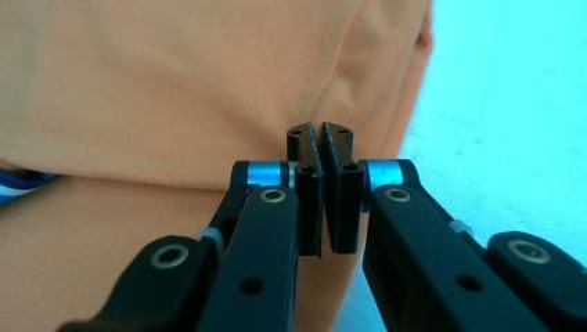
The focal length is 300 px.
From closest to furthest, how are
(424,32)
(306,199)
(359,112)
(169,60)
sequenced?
1. (306,199)
2. (359,112)
3. (169,60)
4. (424,32)

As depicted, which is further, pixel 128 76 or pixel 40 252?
pixel 128 76

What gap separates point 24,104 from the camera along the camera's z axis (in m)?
0.127

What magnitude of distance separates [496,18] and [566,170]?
0.090 m

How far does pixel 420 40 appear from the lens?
0.151 m

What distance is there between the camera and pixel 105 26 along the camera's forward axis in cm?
14.3

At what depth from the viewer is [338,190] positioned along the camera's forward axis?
0.083 m

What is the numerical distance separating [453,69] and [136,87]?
0.145 m

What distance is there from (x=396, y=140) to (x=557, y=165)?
6.6cm

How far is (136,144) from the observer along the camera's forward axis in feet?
0.383

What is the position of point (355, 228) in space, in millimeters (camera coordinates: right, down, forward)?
(18, 18, 86)

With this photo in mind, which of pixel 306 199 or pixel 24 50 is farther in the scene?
pixel 24 50

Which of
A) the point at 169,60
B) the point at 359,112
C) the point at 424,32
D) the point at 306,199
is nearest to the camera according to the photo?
the point at 306,199

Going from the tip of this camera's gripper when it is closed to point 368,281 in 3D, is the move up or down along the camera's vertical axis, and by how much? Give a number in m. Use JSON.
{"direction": "down", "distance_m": 0.024}

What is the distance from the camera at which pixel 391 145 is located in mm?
112

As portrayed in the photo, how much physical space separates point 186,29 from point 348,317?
14.0 centimetres

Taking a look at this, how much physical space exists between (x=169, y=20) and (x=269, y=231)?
0.135m

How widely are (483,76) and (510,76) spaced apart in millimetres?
12

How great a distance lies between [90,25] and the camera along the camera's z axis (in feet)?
0.478

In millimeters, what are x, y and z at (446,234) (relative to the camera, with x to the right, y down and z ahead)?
(31, 14, 61)

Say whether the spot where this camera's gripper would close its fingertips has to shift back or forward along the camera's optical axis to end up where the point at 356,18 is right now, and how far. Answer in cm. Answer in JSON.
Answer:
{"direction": "forward", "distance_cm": 2.1}

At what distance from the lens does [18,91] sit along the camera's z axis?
0.430 feet

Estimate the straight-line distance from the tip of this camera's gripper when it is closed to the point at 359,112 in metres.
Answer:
0.031

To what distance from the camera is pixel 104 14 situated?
15.2cm

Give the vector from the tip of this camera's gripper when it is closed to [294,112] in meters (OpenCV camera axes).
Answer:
(-0.008, -0.027, 0.006)

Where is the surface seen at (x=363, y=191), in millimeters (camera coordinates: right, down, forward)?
(19, 7, 84)
